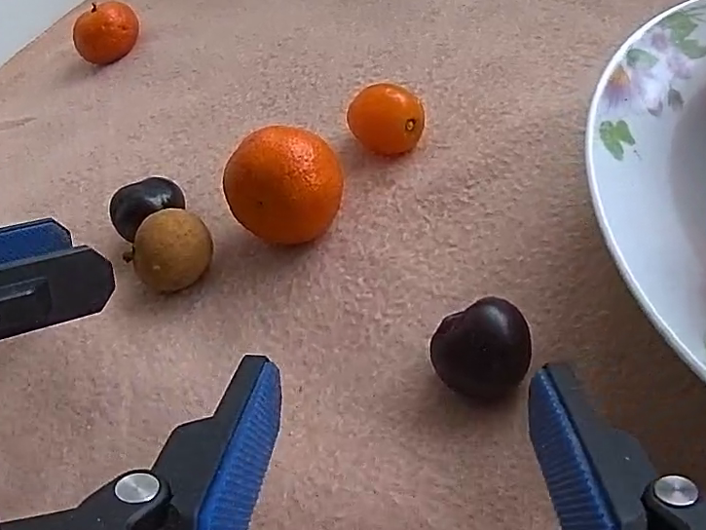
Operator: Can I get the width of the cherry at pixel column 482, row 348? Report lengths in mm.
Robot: I'd put it at 25 millimetres.
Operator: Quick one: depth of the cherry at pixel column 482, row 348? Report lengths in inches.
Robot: Maybe 5.3 inches.
